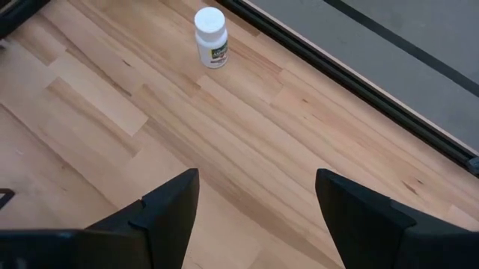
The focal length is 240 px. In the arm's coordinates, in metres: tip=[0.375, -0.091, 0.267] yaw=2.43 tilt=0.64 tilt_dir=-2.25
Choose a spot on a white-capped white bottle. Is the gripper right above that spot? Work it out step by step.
White-capped white bottle: pixel (212, 33)
Where the gripper would land: (249, 198)
Gap right in the picture ~ -0.052 m
Gap up in the picture ~ 0.226 m
Picture right, in the arm's axes = (cos(yaw), sin(yaw)) = (cos(2.43), sin(2.43)) = (-0.757, 0.653)
Picture up, in the arm's axes = (-sin(yaw), cos(yaw)) = (-0.653, -0.757)
Move = gap right * picture right + gap up * picture up = -0.052 * (-0.757, 0.653) + 0.226 * (-0.653, -0.757) = (-0.108, -0.205) m
Goal = tip + move = (0.375, -0.091) + (-0.108, -0.205) = (0.267, -0.296) m
Distance to move = sqrt((-0.108)**2 + (-0.205)**2) = 0.232 m
Lined up (within 0.02 m)? 0.232 >= 0.02, so no
